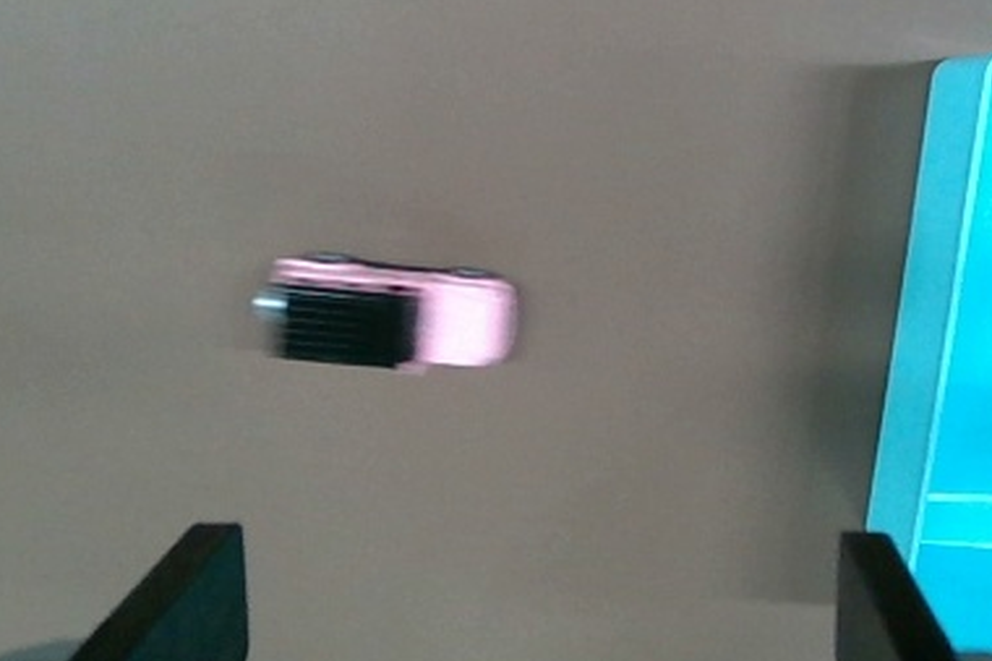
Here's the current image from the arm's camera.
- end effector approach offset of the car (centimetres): 38.9
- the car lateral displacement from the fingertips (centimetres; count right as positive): -13.7
